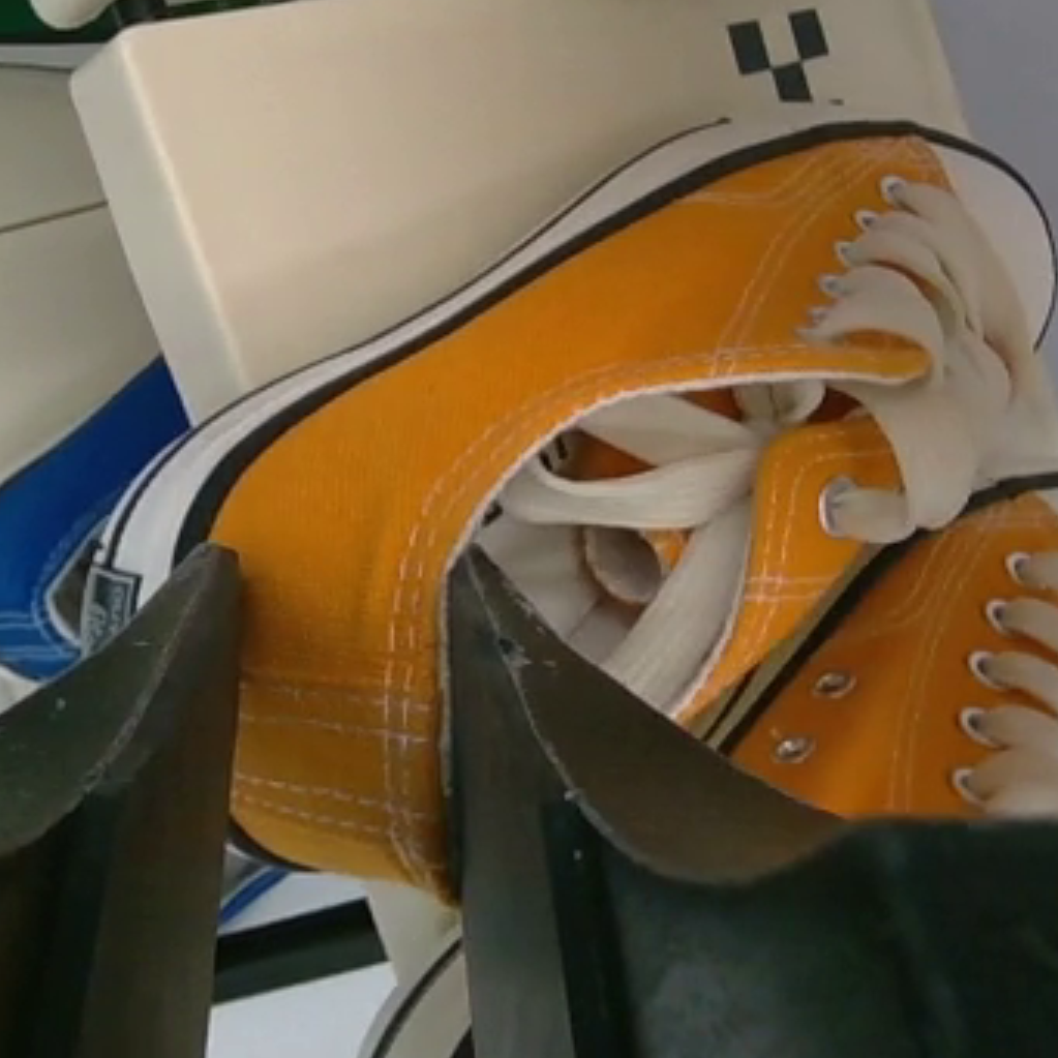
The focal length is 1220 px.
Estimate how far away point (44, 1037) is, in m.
0.059
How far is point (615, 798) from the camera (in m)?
0.072
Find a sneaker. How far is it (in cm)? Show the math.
Position in the image: (783, 305)
Edges: (466, 286), (740, 674)
Apparent size = √((740 - 466)² + (674 - 286)²) = 475 px
Real size ≈ 7.7 cm
Distance = focal length · real size / apparent size = 1220 · 7.7 / 475 = 19.8 cm
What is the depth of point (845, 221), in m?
0.222
